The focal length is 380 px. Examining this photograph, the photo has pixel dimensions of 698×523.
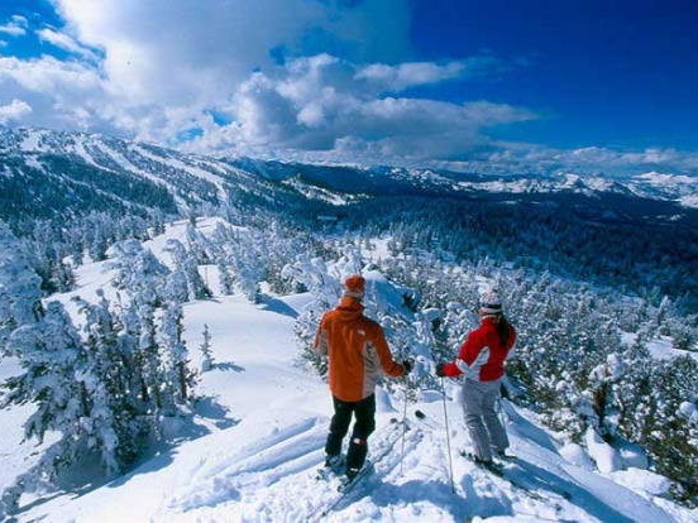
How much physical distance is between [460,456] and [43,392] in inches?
628

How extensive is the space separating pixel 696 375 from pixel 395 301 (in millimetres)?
26254

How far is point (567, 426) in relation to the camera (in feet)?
51.6

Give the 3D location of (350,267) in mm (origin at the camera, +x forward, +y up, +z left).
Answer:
(31585, -543, -109)

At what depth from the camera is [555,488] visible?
591 cm

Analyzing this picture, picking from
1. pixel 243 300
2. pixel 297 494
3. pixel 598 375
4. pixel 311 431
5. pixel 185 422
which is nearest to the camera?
pixel 297 494

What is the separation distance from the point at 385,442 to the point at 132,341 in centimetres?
1641

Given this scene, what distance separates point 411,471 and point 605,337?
76.9 metres

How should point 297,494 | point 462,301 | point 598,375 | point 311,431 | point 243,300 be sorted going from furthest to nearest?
point 462,301
point 243,300
point 598,375
point 311,431
point 297,494

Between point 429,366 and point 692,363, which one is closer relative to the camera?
point 429,366

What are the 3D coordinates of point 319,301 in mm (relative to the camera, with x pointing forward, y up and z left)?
(30472, -3296, 2459)

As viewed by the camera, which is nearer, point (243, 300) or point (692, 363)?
point (692, 363)

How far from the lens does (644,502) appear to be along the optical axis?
6442 mm

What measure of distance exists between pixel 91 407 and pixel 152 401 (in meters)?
5.94

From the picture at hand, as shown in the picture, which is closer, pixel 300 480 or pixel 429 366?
pixel 300 480

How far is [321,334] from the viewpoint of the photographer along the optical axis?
18.2 feet

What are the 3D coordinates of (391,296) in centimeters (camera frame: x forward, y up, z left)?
(4284, -403, -473)

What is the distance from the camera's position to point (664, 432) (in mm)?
16401

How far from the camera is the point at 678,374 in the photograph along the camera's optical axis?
1364 inches

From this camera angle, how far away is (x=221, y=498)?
5.69 metres

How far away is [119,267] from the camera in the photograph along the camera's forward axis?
32.6 metres

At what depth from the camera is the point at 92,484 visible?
14.7 metres

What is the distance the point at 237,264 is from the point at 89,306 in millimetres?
36402
